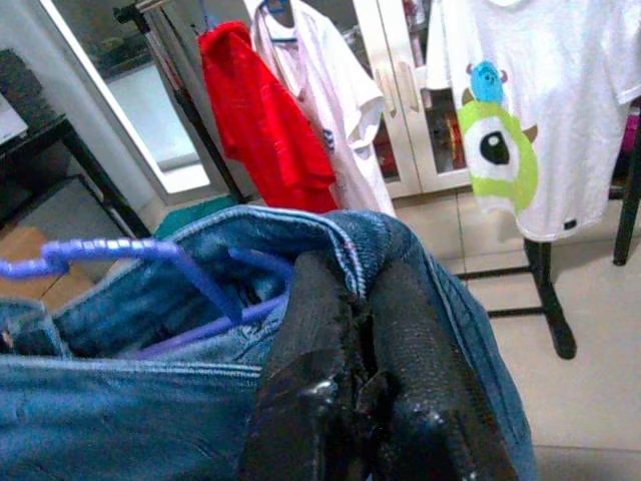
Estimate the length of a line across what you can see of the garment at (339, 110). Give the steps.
True size ≈ 36.7 cm
Edges: (294, 27), (393, 210)
Apparent size = √((393 - 294)² + (210 - 27)²) = 208 px
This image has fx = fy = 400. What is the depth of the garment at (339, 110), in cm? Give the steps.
Distance = focal length × true size / apparent size = 400 × 36.7 / 208 = 70.6 cm
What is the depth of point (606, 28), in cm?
57.7
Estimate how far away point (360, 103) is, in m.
0.634
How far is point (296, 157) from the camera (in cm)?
70.2
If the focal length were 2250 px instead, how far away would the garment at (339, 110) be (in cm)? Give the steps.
Distance = focal length × true size / apparent size = 2250 × 36.7 / 208 = 397.0 cm
